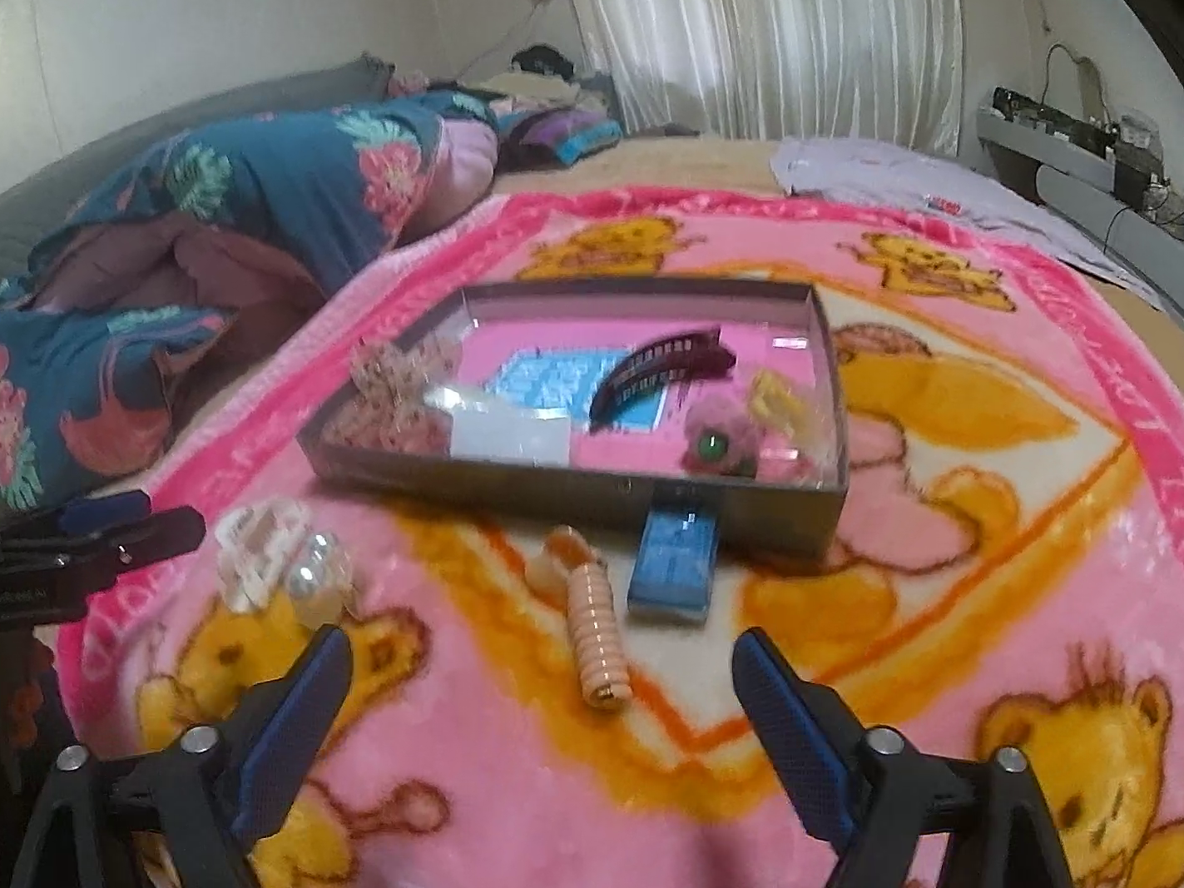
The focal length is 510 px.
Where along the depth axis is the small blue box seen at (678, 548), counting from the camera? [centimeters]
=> Its depth is about 19.2 centimeters.
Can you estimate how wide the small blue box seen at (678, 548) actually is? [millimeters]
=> Probably around 29 millimeters.
